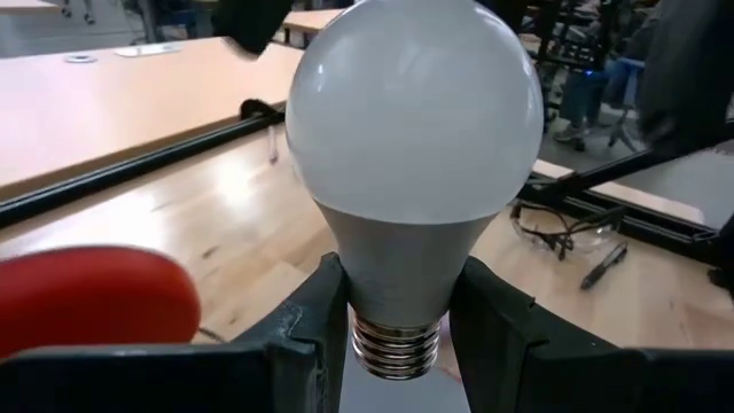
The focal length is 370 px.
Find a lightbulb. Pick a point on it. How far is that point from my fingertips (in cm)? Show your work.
Where the fingertips would meet: pixel (404, 275), depth ≈ 11.0 cm
Lightbulb: pixel (412, 126), depth ≈ 6.8 cm
Forward = object depth − fingertip depth = 6.8 − 11.0 = -4.2 cm
Right of the fingertips ≈ -0.2 cm
Down from the fingertips ≈ -3.4 cm
Distance = √(forward² + right² + down²) = √((-4.2)² + (-0.2)² + (-3.4)²) = 5.4 cm
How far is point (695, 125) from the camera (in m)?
0.064
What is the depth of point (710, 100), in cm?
6.3
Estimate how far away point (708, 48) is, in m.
0.061
